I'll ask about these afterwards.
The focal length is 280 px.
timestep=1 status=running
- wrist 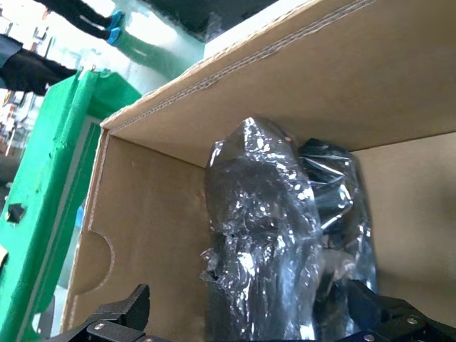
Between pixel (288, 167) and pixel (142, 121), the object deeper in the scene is pixel (142, 121).
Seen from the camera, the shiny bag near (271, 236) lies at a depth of 21.0 centimeters.
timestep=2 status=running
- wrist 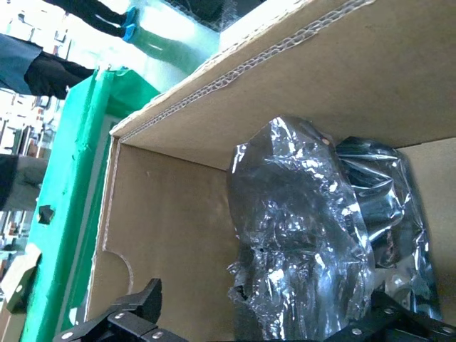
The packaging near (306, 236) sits 17.8 centimeters from the camera.
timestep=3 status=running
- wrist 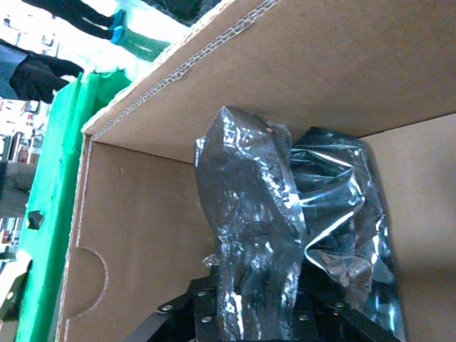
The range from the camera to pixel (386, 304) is 17.6 centimeters.
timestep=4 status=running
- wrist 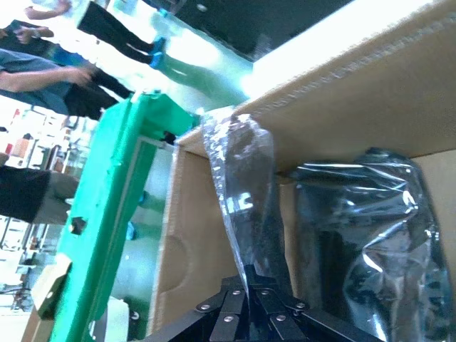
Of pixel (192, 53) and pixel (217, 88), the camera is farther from pixel (192, 53).
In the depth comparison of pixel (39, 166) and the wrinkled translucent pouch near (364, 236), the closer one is the wrinkled translucent pouch near (364, 236).
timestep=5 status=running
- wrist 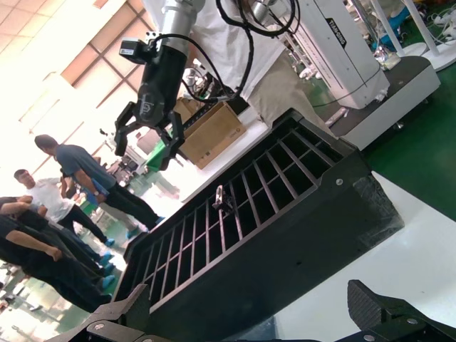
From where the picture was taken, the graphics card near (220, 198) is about 57.5 centimeters away.
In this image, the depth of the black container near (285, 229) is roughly 39.3 centimeters.
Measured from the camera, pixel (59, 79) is 597.4 centimeters away.
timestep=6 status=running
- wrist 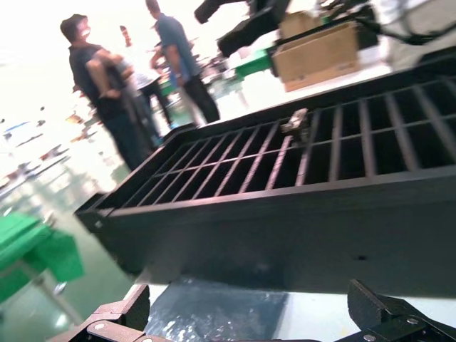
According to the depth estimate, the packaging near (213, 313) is 35.8 centimeters from the camera.
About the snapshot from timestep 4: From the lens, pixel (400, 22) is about 12.9 centimeters away.
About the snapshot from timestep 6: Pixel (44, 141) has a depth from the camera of 525.3 centimeters.
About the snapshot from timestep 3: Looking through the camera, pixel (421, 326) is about 17.0 centimeters away.
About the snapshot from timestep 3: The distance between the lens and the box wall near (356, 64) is 12.8 centimeters.
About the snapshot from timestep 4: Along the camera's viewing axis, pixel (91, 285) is 94.3 centimeters out.
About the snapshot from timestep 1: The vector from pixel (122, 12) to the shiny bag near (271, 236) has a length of 354.9 centimeters.
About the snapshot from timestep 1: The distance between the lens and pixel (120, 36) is 290.4 centimeters.
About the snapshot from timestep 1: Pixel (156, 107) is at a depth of 20.1 centimeters.
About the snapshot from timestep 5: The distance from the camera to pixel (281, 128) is 64.4 centimeters.
